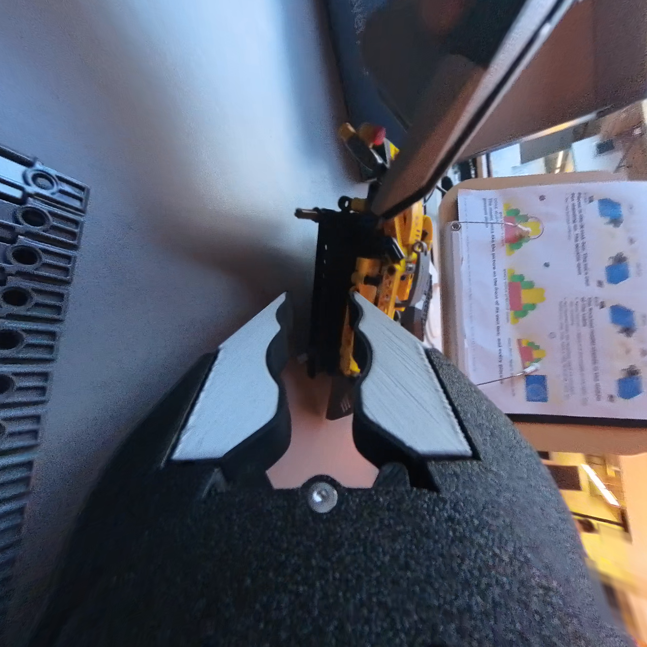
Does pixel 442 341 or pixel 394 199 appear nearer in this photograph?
pixel 394 199

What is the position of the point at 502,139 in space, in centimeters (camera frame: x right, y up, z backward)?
(27.3, 28.0, -41.3)

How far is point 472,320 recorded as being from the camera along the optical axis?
329 mm

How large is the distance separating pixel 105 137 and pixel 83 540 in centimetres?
12.7

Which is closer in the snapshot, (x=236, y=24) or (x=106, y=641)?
(x=106, y=641)

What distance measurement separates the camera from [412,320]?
291mm

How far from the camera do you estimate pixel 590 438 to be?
307 mm

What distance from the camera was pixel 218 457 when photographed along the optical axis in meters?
0.062

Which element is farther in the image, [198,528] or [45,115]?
[45,115]

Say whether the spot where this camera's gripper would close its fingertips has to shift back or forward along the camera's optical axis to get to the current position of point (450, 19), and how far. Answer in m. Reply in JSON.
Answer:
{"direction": "back", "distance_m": 0.054}

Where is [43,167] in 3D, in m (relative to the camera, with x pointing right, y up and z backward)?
(-0.086, 0.048, -0.083)

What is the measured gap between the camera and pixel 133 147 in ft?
0.360

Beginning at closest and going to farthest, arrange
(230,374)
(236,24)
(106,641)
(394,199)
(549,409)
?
(106,641) < (230,374) < (394,199) < (236,24) < (549,409)

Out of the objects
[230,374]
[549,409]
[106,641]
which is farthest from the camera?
[549,409]

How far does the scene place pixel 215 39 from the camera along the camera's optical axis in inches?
5.76

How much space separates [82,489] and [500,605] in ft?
0.384

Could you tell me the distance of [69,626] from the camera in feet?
0.124

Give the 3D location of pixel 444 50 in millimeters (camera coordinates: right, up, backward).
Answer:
(46, 102, -102)

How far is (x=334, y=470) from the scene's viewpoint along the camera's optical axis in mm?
212

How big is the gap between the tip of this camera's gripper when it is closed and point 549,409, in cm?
32.9

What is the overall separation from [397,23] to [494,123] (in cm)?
42.2

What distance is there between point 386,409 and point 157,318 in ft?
0.320

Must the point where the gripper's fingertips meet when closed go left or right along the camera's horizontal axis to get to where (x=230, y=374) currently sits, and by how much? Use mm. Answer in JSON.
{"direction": "left", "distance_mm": 29}

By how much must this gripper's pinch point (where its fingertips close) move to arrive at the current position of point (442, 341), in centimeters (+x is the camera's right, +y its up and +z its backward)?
(15.1, -3.6, -19.0)

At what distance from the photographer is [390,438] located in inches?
2.62

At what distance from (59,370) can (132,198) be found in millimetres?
69

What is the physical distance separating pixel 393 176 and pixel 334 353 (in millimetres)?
98
